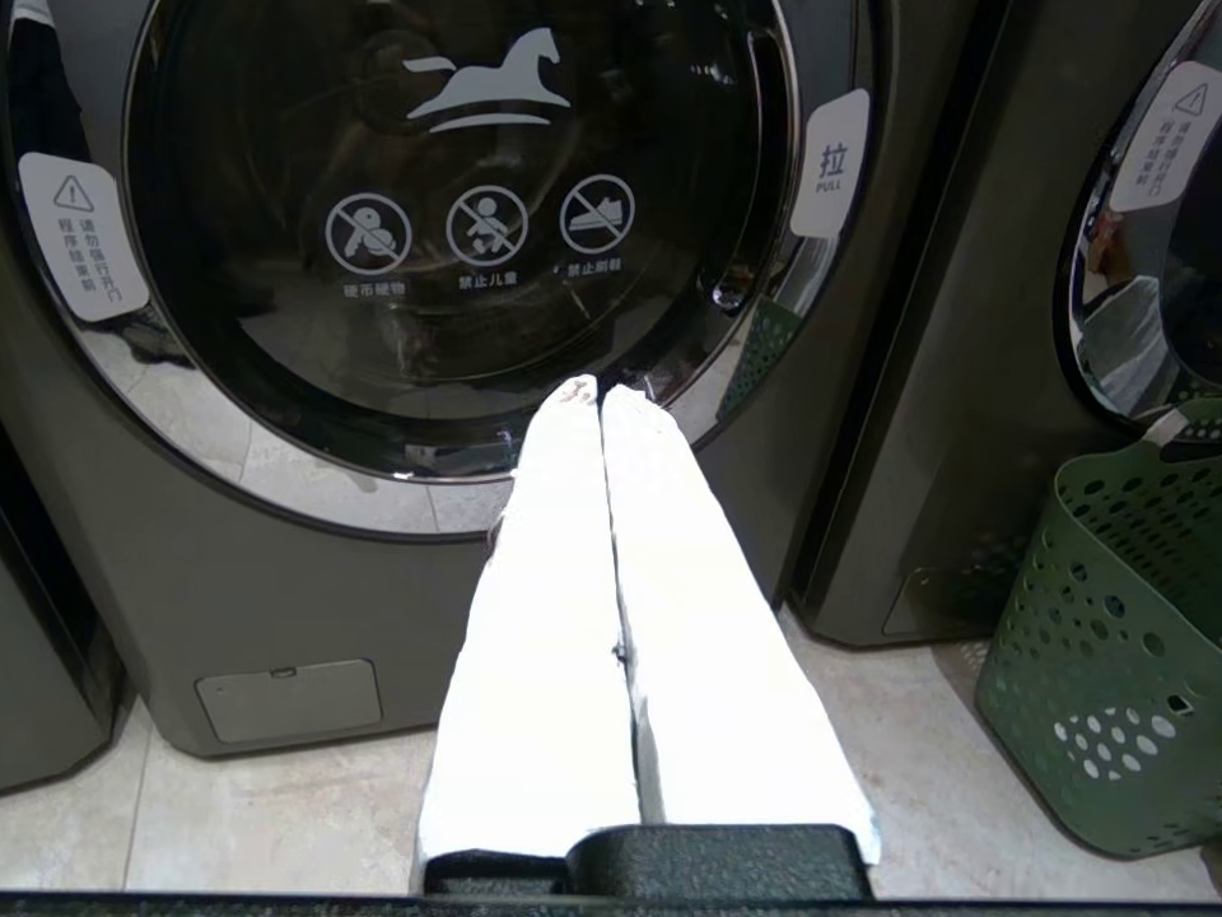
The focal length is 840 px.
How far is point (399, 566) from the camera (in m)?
0.698
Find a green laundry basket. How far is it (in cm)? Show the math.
Position in the image: (1118, 766)
Edges: (1157, 424), (1157, 852)
Size in the image = 852 - 424 = 428 px
Actual size ~ 38.9 cm
Depth = focal length * actual size / size in the image = 840 * 38.9 / 428 = 76.3 cm
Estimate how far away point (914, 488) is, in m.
0.791
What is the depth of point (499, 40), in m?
0.469
